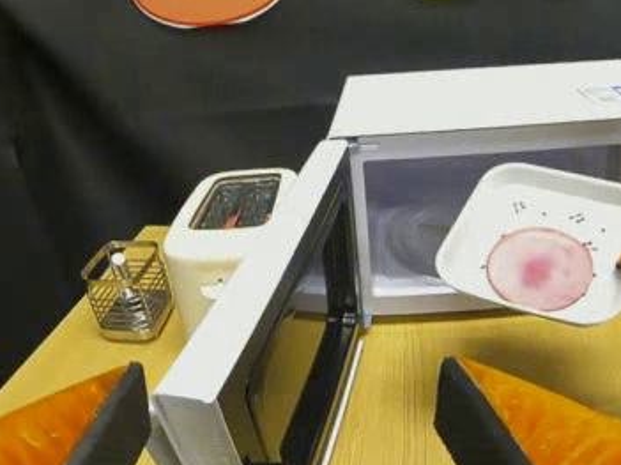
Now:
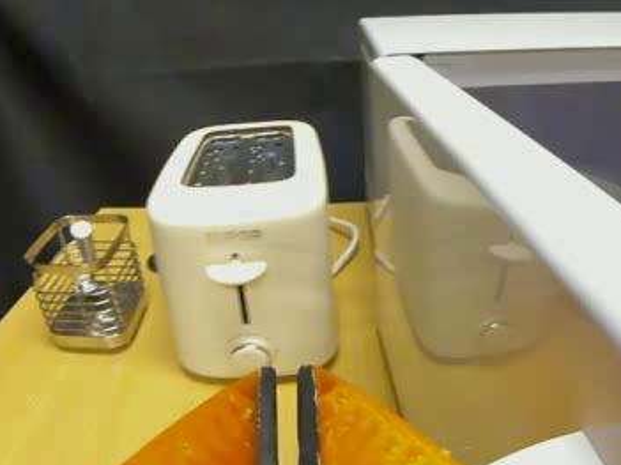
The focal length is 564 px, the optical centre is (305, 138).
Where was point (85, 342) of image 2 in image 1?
[125, 335]
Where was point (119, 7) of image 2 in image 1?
[155, 60]
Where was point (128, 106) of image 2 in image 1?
[166, 144]
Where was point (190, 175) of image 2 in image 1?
[198, 216]
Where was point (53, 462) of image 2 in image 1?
hidden
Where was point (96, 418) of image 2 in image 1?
hidden
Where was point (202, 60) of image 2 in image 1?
[225, 104]
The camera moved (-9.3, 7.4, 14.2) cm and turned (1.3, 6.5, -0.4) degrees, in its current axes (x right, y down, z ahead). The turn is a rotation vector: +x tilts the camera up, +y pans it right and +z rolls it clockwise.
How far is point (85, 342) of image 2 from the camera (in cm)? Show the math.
Match in image 1: (125, 335)
Lens distortion: too large to triangulate
Estimated depth ≈ 41.3 cm
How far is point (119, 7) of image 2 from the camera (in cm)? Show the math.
Match in image 1: (155, 60)
Lens distortion: too large to triangulate
Estimated depth ≈ 71.1 cm
